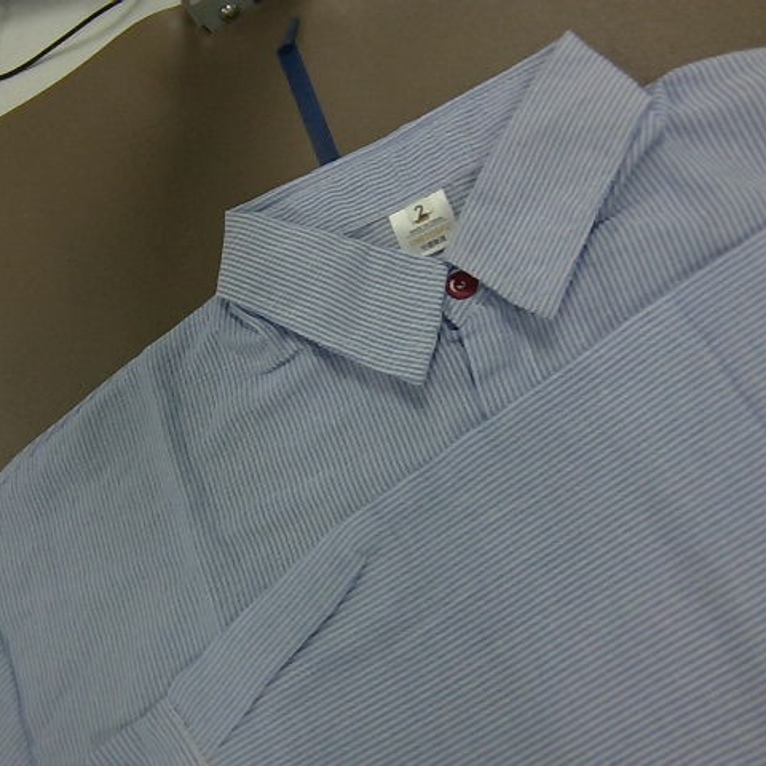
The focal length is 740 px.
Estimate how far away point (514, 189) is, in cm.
29.9
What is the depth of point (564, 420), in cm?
28.2
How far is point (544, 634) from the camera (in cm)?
26.9
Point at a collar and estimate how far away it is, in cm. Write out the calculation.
Pixel: (548, 128)
Edges: (278, 323), (629, 138)
Size in pixels = sqrt((629 - 278)^2 + (323 - 138)^2) = 397 px
Physical size: about 15.8 cm
Distance from the camera = focal length * physical size / size in pixels = 740 * 15.8 / 397 = 29.5 cm
